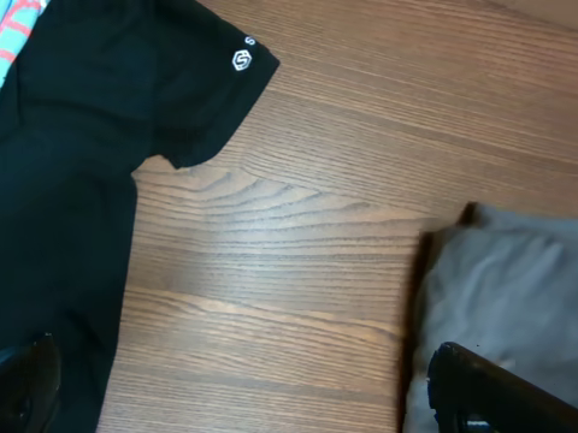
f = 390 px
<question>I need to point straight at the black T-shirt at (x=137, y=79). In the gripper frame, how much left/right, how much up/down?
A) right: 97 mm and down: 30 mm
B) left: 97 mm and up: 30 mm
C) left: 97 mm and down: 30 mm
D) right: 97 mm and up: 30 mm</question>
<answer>B) left: 97 mm and up: 30 mm</answer>
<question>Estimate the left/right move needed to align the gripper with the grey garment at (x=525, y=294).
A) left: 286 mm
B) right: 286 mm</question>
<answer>B) right: 286 mm</answer>
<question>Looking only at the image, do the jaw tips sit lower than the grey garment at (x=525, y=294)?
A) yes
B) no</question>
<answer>A) yes</answer>
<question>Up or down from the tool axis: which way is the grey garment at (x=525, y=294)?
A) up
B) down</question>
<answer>B) down</answer>
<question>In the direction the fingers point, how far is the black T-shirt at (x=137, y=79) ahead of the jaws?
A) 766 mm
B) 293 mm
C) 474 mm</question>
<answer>B) 293 mm</answer>
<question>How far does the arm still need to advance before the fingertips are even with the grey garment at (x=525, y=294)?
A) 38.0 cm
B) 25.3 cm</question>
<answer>B) 25.3 cm</answer>
